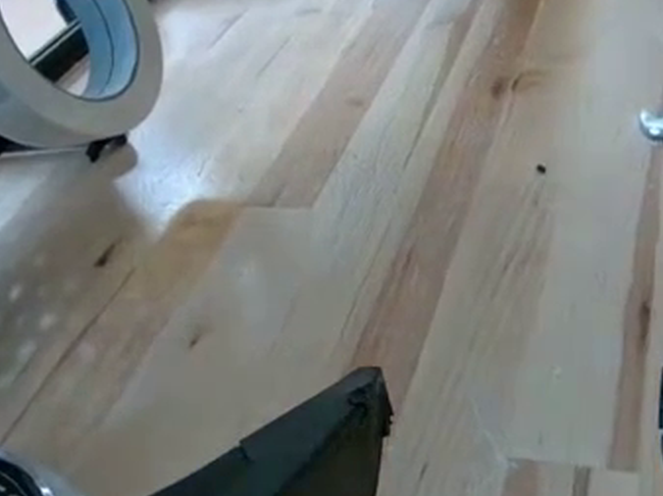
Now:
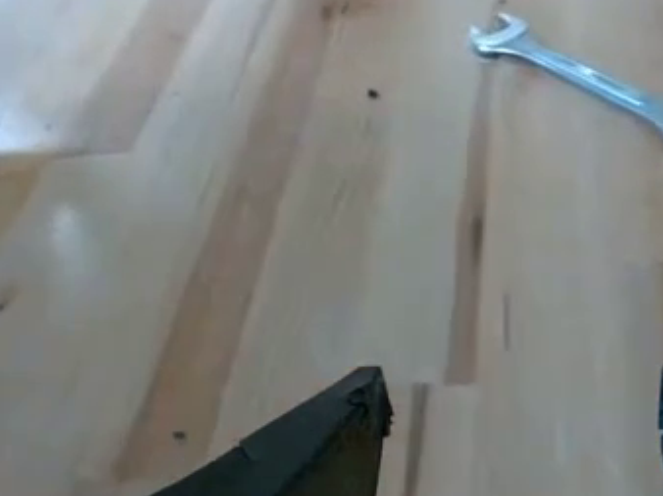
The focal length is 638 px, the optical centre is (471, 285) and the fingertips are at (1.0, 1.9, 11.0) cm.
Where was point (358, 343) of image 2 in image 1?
[518, 418]
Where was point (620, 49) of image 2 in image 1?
out of view
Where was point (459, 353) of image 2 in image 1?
[623, 439]
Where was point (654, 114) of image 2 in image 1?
out of view
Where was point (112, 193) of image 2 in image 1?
[293, 245]
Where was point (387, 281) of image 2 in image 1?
[550, 357]
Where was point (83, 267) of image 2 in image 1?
[264, 313]
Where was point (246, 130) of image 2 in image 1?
[418, 195]
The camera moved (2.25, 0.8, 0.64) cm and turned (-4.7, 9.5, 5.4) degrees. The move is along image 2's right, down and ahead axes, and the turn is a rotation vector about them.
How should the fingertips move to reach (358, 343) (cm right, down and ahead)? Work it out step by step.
Match in image 1: (518, 418)
Lens distortion: small
Corrected for the turn = (518, 418) rotated by (4.7, -9.5, -5.4) degrees = (422, 364)
Disparity in x = 422 - 358 = 64 px
Pixels from centre = 422 - 471 = -49 px
Depth = (focal length × move right - pixels from centre × move ahead) / disparity = (638 × 2.25 - (-49) × 0.64) / 64 = (1435.5 - (-31.36)) / 64 = 1466.86 / 64 = 22.9 cm
Right of the camera = (x - centre x) × depth / focal length = (358 - 471) × 22.9 / 638 = -4.1 cm
Down from the camera = (y - centre y) × depth / focal length = (343 - 285) × 22.9 / 638 = 2.1 cm
From the fingertips = (right, down, depth) - fingertips = (-4.1, 2.1, 22.9) - (1.0, 1.9, 11.0) = (-5.1, 0.2, 11.9) cm
Would the fingertips close on that exact spot? no
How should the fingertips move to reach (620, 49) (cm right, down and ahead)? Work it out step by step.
Match in image 1: out of view, so can't triangulate
Depth ≈ 29.8 cm
Right of the camera = (x - centre x) × depth / focal length = (620 - 471) × 29.8 / 638 = 7.0 cm
Down from the camera = (y - centre y) × depth / focal length = (49 - 285) × 29.8 / 638 = -11.0 cm
From the fingertips = (right, down, depth) - fingertips = (7.0, -11.0, 29.8) - (1.0, 1.9, 11.0) = (6.0, -12.9, 18.8) cm
Would the fingertips close on that exact spot? no
